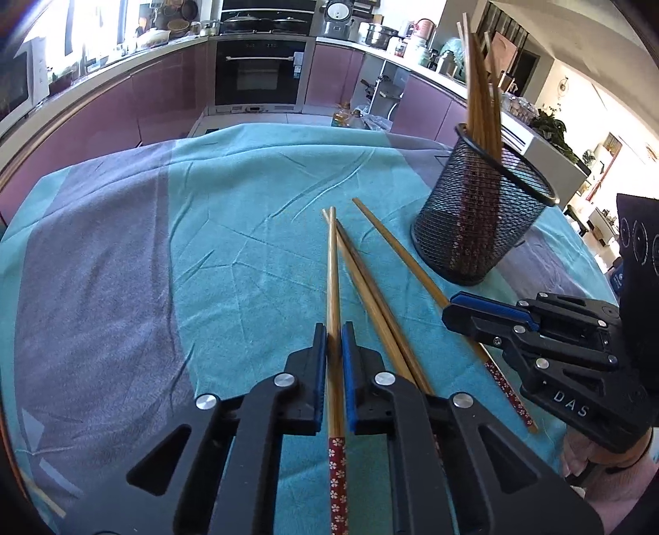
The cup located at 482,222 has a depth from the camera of 14.5 centimetres.
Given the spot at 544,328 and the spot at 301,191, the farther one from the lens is the spot at 301,191.
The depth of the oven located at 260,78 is 169.0 centimetres.
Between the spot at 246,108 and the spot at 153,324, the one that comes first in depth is the spot at 153,324.
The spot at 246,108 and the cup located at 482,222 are 241.3 centimetres apart.
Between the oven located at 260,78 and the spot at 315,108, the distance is 61.4 centimetres.
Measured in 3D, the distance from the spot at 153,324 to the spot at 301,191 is 15.1 centimetres.
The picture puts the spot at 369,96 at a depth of 152.1 centimetres.
